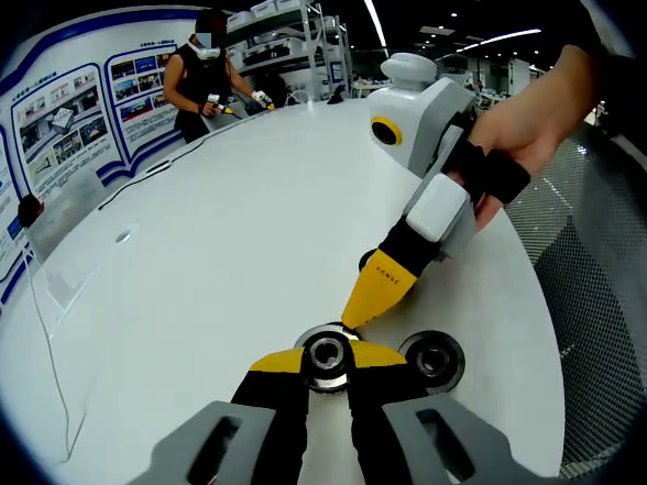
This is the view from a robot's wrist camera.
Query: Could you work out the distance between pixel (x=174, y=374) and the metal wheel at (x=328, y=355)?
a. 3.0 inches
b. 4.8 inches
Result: b
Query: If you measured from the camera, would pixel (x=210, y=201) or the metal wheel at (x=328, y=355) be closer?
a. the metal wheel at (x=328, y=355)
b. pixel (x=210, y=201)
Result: a
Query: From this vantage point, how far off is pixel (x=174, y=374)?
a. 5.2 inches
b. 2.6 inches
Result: a
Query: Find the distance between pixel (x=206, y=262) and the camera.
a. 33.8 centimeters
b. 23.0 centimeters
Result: b
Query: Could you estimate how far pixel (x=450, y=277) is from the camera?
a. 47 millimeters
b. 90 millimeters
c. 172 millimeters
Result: c
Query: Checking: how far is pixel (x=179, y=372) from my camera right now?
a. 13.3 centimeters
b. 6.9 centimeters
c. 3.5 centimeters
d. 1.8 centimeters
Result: a
